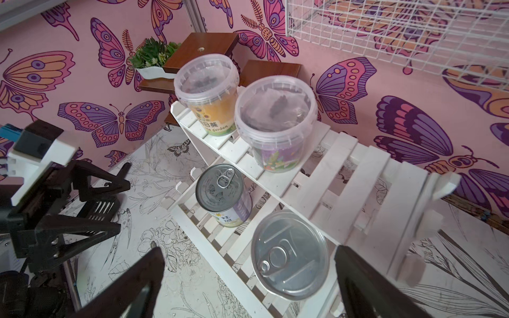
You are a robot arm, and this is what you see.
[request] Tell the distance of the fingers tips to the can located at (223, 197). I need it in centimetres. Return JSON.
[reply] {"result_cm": 16.9}
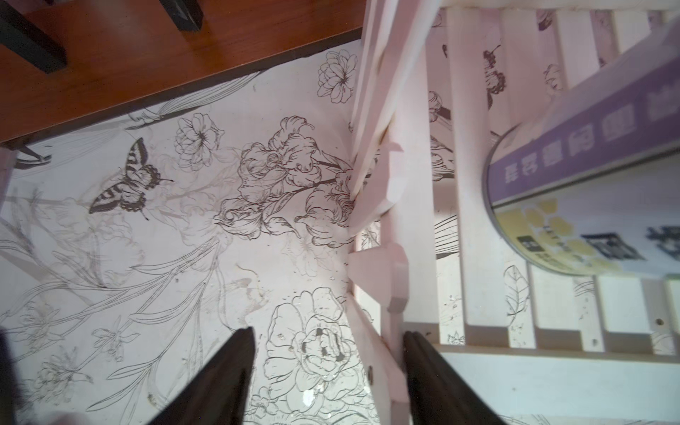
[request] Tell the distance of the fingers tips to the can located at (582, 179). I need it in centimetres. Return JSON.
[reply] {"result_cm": 9.9}
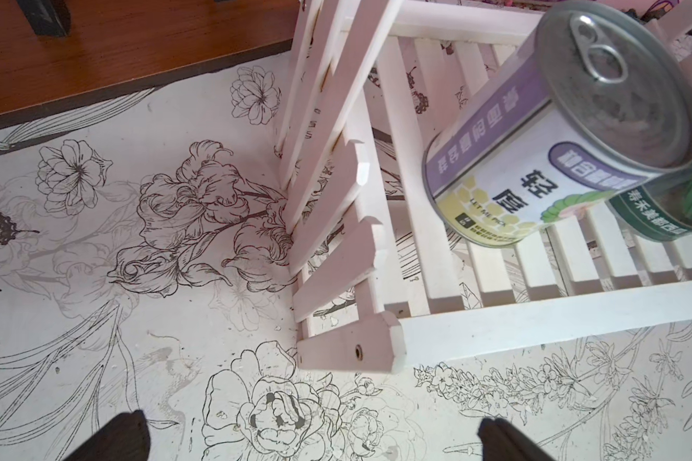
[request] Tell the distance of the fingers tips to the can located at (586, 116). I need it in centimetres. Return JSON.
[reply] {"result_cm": 13.6}
